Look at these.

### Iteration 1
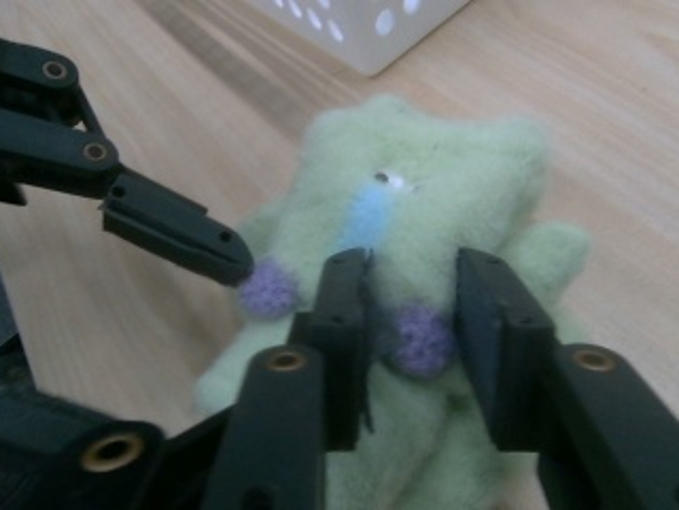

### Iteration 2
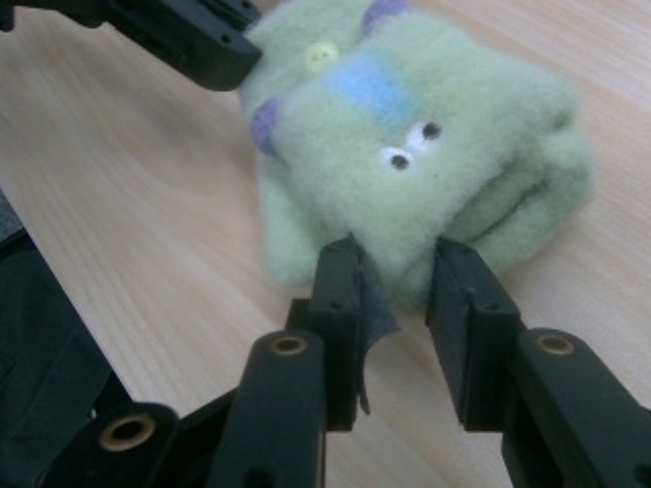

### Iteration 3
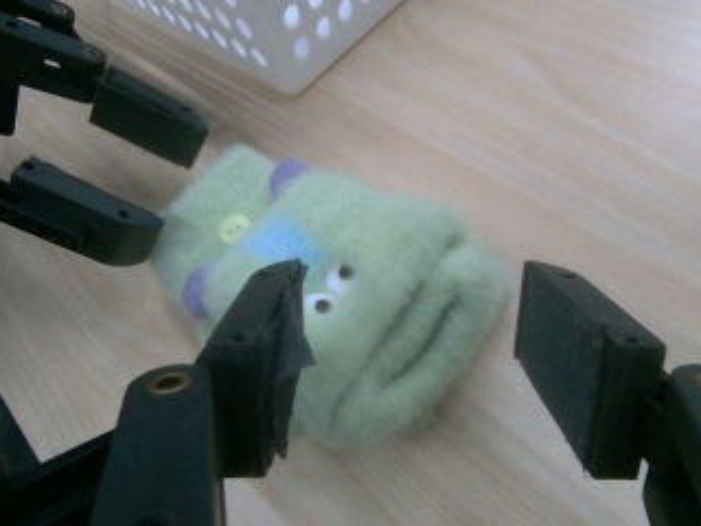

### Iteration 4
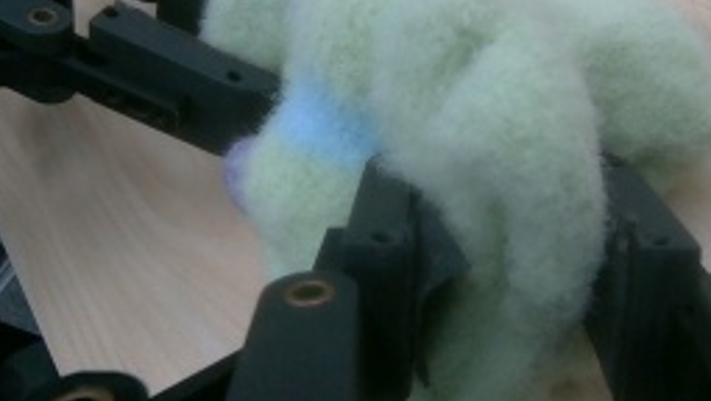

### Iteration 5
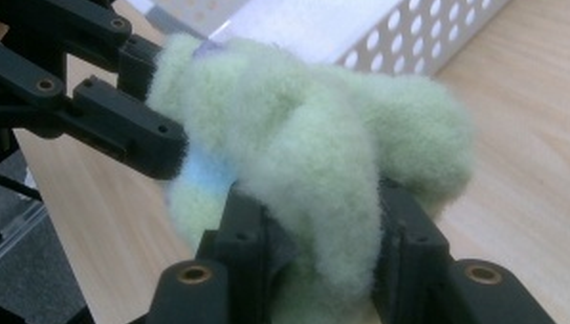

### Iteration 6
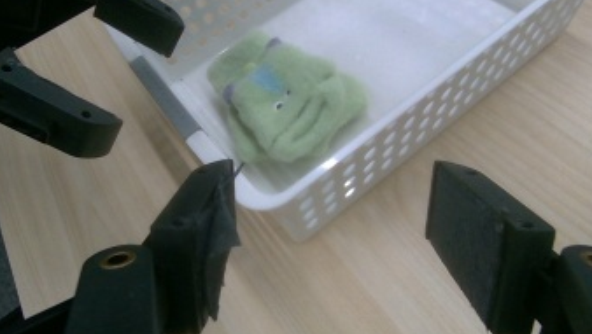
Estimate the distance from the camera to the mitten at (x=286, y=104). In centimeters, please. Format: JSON {"answer_cm": 25.0}
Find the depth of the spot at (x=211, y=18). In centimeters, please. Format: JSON {"answer_cm": 31.9}
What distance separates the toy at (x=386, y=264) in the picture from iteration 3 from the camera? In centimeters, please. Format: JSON {"answer_cm": 13.0}
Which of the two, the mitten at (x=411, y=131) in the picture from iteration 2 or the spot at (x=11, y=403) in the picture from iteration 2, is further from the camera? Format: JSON {"answer": "spot at (x=11, y=403) in the picture from iteration 2"}
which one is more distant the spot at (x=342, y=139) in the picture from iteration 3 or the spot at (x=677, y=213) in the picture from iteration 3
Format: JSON {"answer": "spot at (x=342, y=139) in the picture from iteration 3"}
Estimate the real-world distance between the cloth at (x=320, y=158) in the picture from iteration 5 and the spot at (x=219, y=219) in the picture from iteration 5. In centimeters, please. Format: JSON {"answer_cm": 3.2}
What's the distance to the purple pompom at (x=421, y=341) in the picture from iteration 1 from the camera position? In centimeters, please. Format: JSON {"answer_cm": 8.7}
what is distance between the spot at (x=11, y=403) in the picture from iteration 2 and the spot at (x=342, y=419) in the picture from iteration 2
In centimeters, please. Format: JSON {"answer_cm": 25.7}
